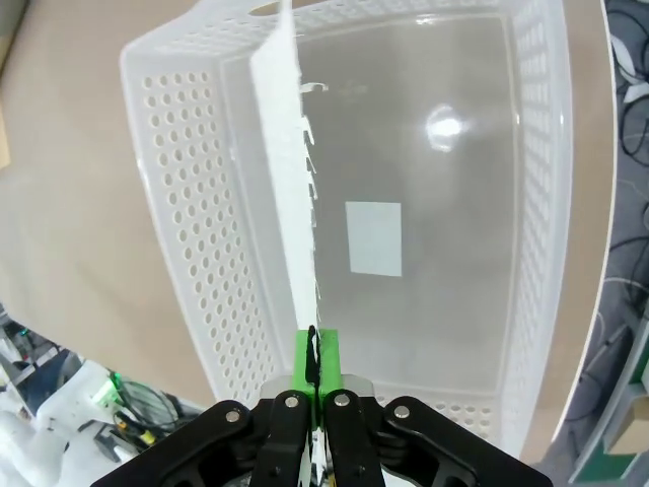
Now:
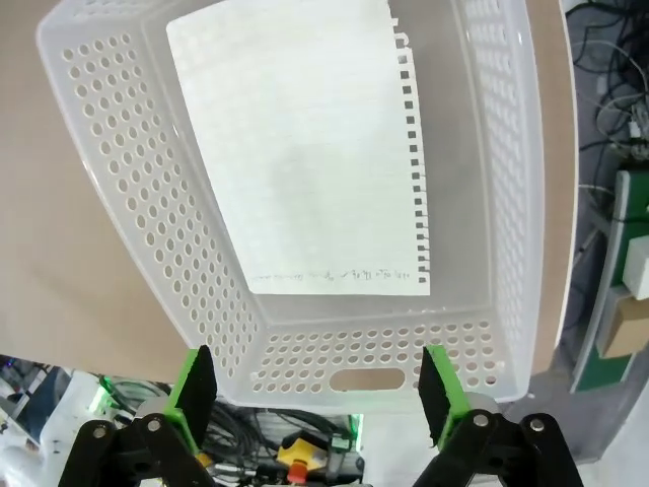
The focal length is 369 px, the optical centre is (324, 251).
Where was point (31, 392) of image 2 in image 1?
[39, 364]
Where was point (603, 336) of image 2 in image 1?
[612, 432]
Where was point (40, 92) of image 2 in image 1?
[114, 101]
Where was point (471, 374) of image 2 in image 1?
hidden
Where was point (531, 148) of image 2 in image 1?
[552, 262]
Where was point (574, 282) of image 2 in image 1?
[593, 374]
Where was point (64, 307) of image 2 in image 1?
[95, 301]
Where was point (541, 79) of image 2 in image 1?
[581, 187]
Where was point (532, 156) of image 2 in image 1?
[552, 270]
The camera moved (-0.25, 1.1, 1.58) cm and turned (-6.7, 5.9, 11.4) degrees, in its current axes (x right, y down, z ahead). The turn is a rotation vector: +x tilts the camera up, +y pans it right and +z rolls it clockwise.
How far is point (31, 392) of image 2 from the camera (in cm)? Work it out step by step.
In image 1: (39, 364)
Lens distortion: too large to triangulate
Depth by eye ≈ 190.2 cm
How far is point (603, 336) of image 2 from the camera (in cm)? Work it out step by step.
In image 1: (612, 432)
Lens distortion: too large to triangulate
Depth by eye ≈ 103.3 cm
